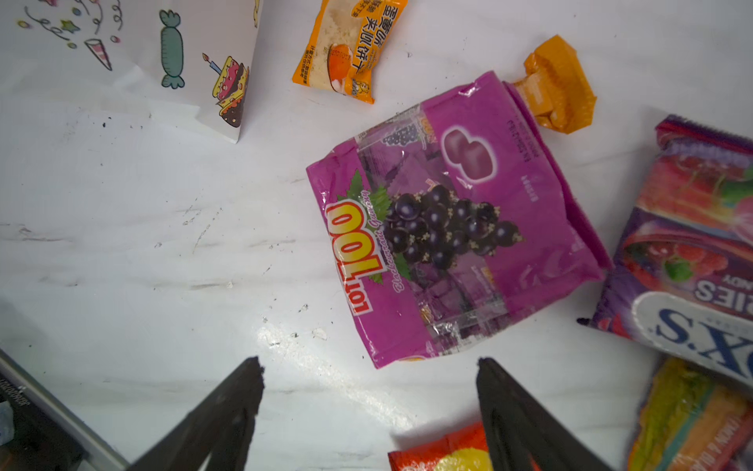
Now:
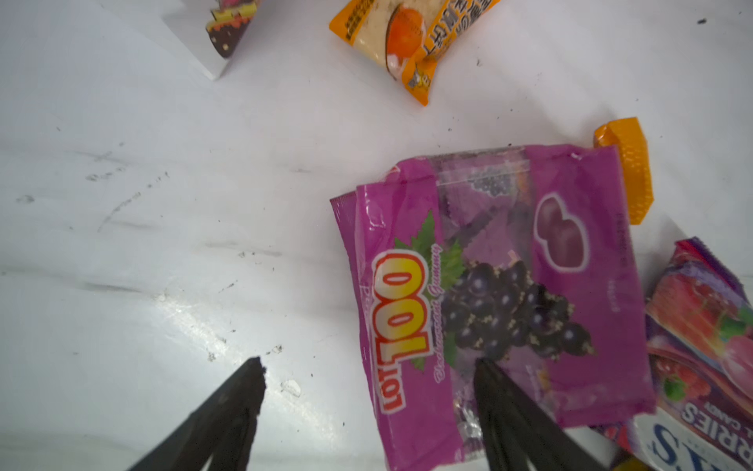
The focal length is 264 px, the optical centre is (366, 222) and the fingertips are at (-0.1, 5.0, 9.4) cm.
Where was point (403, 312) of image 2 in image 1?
[352, 241]
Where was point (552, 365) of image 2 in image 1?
[491, 259]
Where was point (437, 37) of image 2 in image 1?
[361, 54]
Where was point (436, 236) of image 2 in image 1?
[363, 185]
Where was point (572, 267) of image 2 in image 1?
[485, 177]
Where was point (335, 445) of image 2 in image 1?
[359, 374]
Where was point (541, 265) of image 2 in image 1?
[461, 184]
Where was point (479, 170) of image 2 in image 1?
[389, 130]
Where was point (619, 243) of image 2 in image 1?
[517, 144]
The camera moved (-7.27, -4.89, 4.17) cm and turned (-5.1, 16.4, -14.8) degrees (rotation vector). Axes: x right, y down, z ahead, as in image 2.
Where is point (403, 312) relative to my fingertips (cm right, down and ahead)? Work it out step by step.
Same point in image 1: (352, 241)
Lens distortion: small
Without the rotation = (352, 241) rotated by (5.1, -16.4, 14.8) degrees = (272, 203)
Disparity in x = 272 − 403 = -131 px
Pixels from centre = 272 − 366 = -94 px
Depth = (focal length × move right − pixels from centre × move ahead) / disparity = (264 × (-7.27) − (-94) × 4.17) / (-131) = (-1919.28 − (-391.98)) / (-131) = -1527.3 / (-131) = 11.7 cm
Right of the camera ≈ 1.7 cm
Down from the camera ≈ 3.7 cm
Offset = (right, down, depth) − fingertips = (1.7, 3.7, 11.7) − (-0.1, 5.0, 9.4) = (1.8, -1.3, 2.3) cm
Between the fingers? no
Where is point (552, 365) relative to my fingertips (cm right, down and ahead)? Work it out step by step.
Same point in image 1: (491, 259)
Lens distortion: small
Without the rotation = (491, 259) rotated by (5.1, -16.4, 14.8) degrees = (398, 252)
Disparity in x = 398 − 552 = -154 px
Pixels from centre = 398 − 366 = 32 px
Depth = (focal length × move right − pixels from centre × move ahead) / disparity = (264 × (-7.27) − 32 × 4.17) / (-154) = (-1919.28 − 133.44) / (-154) = -2052.72 / (-154) = 13.3 cm
Right of the camera ≈ 9.4 cm
Down from the camera ≈ 6.7 cm
Offset = (right, down, depth) − fingertips = (9.4, 6.7, 13.3) − (-0.1, 5.0, 9.4) = (9.5, 1.7, 3.9) cm
Between the fingers? no
